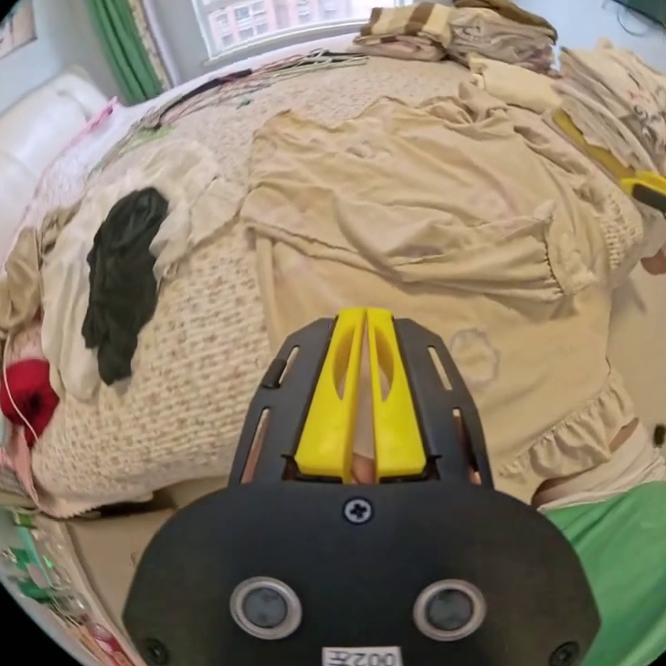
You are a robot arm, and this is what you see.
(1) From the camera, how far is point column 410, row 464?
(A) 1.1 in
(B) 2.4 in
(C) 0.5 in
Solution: B
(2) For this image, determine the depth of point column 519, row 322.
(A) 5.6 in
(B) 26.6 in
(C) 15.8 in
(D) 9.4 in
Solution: D
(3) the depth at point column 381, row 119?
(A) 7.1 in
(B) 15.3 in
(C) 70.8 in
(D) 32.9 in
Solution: B
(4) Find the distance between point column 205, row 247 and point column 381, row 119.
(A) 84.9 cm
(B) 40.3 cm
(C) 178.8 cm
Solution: B
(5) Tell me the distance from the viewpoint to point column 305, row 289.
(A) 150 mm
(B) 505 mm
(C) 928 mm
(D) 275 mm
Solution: D
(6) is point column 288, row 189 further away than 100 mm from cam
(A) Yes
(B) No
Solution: A
